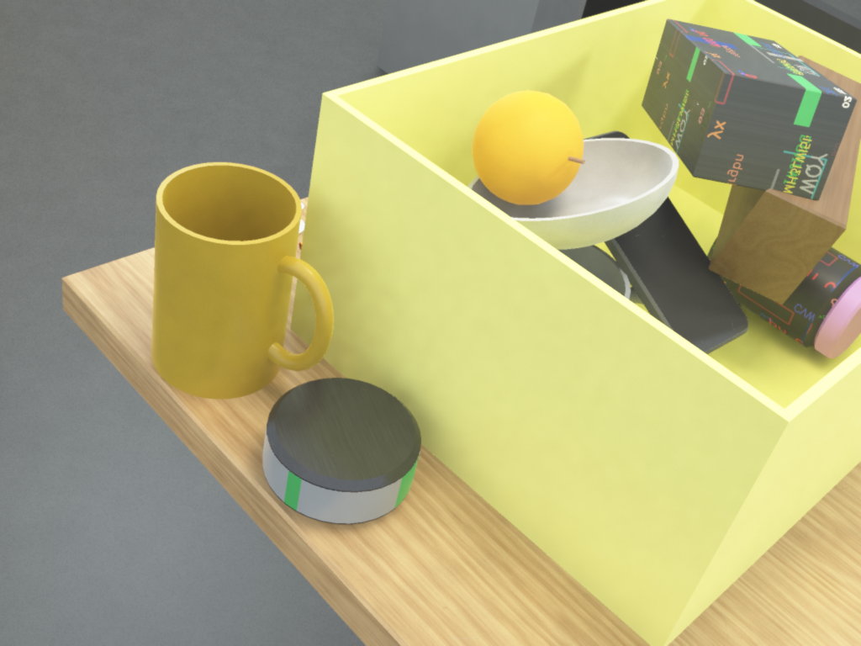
- For the log: distance between the mug at (229, 282) and the box at (745, 110)? A rough figure will do.
- ~0.30 m
- Give me the direct distance from the can at (340, 450) to the surface at (372, 446). A rough figure will do.
- ~0.02 m
- Give an estimate of the distance between the bowl at (597, 189) and the surface at (450, 553). A rough figure will do.
- ~0.23 m
- Give the 3D distance separating the surface at (58, 199) and the surface at (736, 0). A rough figure will do.
- ~1.44 m
- Check whether the distance from the camera to the can at (340, 450) exceeds 1 m.
- nope
